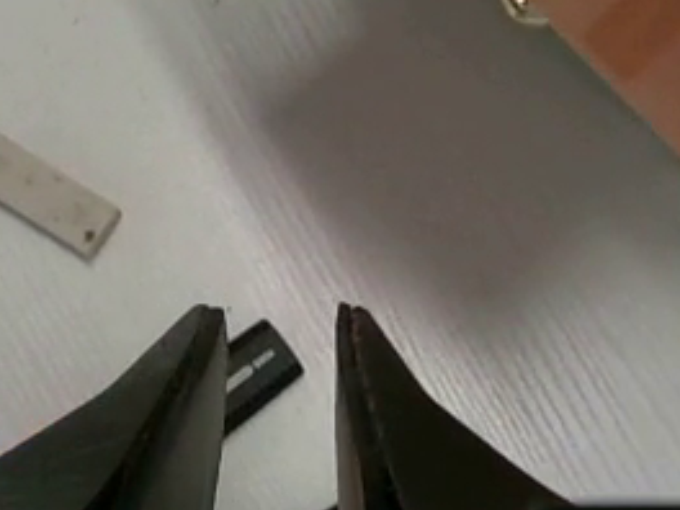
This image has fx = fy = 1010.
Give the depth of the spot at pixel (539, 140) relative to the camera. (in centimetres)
37.1
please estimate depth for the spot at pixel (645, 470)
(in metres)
0.354
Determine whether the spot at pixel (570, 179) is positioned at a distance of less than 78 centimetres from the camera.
Yes.
